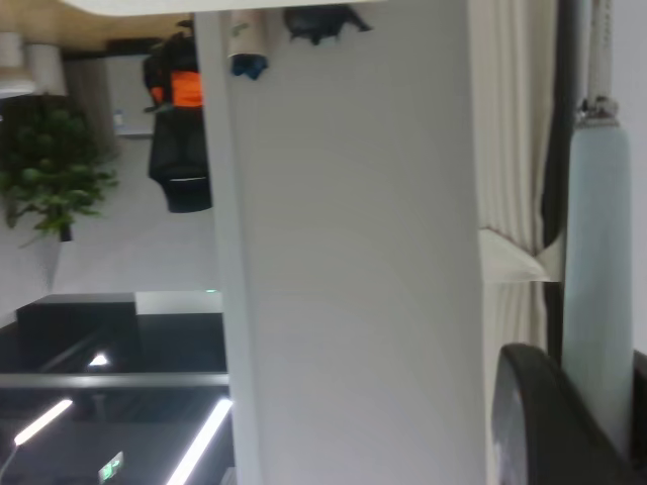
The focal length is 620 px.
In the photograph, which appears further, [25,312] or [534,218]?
[25,312]

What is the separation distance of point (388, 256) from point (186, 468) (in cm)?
303.9

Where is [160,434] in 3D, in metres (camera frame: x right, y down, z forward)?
(-1.277, 1.394, 4.687)

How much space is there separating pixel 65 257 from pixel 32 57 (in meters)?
1.57

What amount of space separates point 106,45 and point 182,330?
2221 millimetres

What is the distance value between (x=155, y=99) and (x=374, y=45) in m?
2.25

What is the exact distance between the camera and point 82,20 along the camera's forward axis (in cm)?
406.6

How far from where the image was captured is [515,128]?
4.025 ft

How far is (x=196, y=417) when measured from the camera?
4.75 metres

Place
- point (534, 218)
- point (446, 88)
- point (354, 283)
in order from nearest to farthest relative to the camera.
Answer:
1. point (534, 218)
2. point (446, 88)
3. point (354, 283)

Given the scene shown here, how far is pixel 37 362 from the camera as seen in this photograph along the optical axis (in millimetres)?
5235

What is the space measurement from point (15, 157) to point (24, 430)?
205.0 cm

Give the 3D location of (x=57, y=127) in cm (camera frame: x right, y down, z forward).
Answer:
(-208.2, -93.4, 476.7)

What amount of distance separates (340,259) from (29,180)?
3.94 metres

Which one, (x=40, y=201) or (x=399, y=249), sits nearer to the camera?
(x=399, y=249)

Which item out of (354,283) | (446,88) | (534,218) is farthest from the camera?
(354,283)

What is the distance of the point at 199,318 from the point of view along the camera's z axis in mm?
4846

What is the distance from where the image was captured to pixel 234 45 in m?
1.44

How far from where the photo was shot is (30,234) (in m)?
5.07

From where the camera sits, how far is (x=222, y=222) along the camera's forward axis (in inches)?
66.80

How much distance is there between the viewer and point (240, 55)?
1.45 m

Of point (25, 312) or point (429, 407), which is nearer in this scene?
point (429, 407)

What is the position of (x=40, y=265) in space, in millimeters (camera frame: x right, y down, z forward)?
(-2398, 127, 5183)
